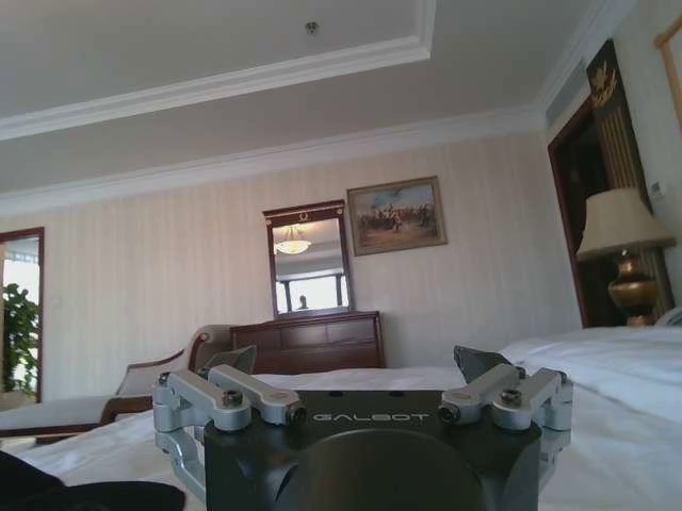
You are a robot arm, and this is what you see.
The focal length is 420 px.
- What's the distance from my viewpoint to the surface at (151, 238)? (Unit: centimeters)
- 391.7 centimeters
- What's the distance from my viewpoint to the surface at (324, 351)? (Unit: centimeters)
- 304.2 centimeters
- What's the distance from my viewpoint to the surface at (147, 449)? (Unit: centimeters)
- 61.6 centimeters
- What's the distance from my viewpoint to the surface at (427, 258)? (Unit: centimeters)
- 349.4 centimeters
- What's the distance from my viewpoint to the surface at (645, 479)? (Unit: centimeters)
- 38.1 centimeters
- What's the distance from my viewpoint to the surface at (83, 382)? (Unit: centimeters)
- 380.1 centimeters
